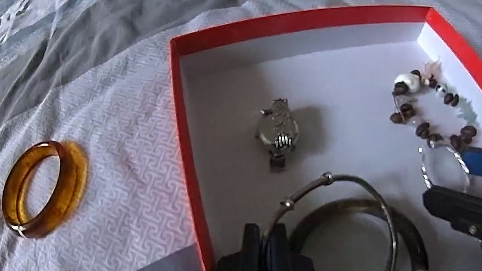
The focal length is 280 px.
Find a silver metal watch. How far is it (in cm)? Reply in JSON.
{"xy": [276, 131], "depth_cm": 15.5}
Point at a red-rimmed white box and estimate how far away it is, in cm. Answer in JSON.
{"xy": [336, 62], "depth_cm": 19.3}
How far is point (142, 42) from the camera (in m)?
0.221
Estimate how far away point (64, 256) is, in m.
0.128
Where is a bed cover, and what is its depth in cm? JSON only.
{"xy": [54, 46], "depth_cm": 24.5}
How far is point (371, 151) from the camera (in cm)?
16.0
